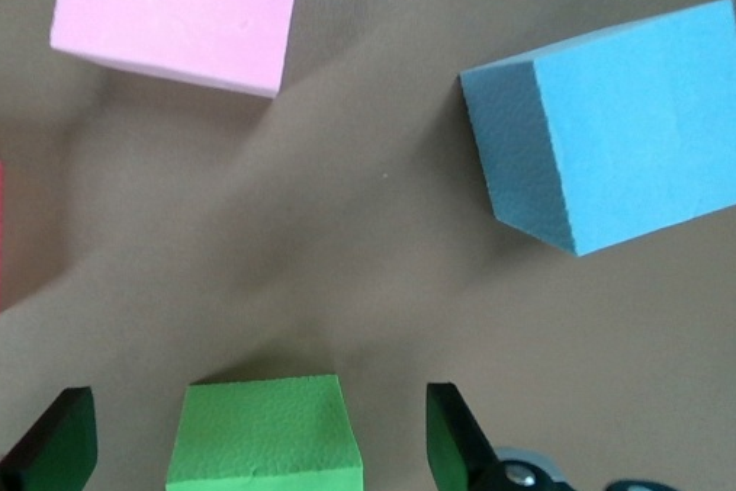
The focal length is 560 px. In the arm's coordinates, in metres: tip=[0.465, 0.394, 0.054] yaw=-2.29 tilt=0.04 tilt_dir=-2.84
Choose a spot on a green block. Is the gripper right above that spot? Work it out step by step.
Green block: pixel (263, 456)
Going straight down, the gripper lands at: (264, 321)
Gap right in the image ~ 0.000 m
Gap up in the image ~ -0.025 m
Image right, in the arm's axes = (cos(yaw), sin(yaw)) = (cos(-2.29), sin(-2.29)) = (-0.659, -0.752)
Image up, in the arm's axes = (-sin(yaw), cos(yaw)) = (0.752, -0.659)
Move = gap right * image right + gap up * image up = 0.000 * (-0.659, -0.752) + (-0.025) * (0.752, -0.659) = (-0.019, 0.016) m
Goal = tip + move = (0.465, 0.394) + (-0.019, 0.016) = (0.446, 0.410) m
Length of the move = sqrt((-0.019)**2 + 0.016**2) = 0.025 m
Lined up (within 0.02 m)? 0.025 >= 0.02, so no
